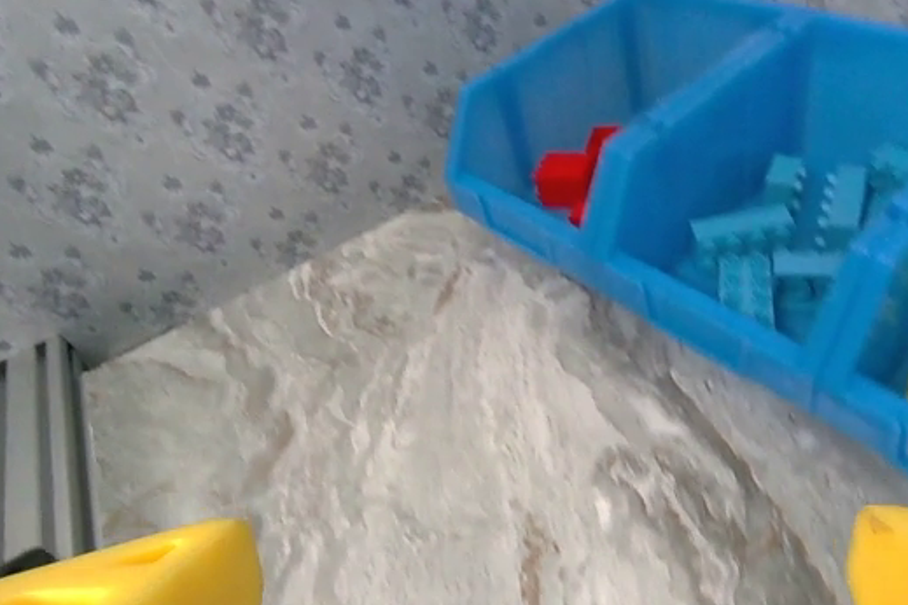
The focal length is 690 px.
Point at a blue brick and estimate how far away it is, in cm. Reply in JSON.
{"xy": [742, 273], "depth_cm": 43.1}
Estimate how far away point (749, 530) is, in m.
0.340
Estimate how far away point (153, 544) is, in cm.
8.3
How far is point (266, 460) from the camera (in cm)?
42.5
